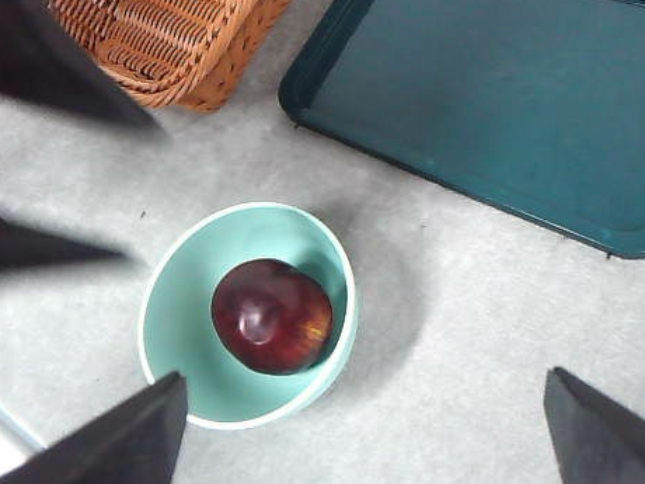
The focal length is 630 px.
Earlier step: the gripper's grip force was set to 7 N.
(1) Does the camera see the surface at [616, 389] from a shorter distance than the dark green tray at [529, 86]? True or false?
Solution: True.
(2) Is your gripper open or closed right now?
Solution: It's open.
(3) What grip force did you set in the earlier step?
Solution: 7 N
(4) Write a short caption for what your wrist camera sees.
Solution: A dark red fruit sits in a pale green bowl on a grey surface, near a wicker basket and a dark green tray.
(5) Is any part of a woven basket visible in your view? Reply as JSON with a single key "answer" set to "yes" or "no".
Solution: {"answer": "yes"}
